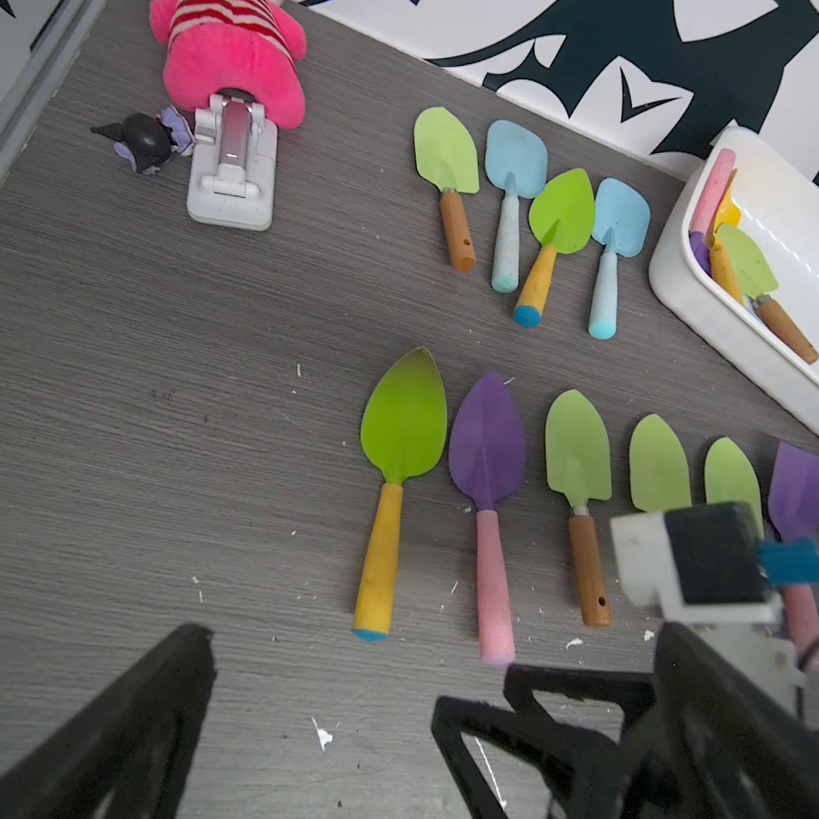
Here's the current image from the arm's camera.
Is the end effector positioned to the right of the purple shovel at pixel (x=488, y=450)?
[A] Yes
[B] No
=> [B] No
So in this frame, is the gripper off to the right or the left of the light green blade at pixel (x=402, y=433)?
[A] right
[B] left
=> [A] right
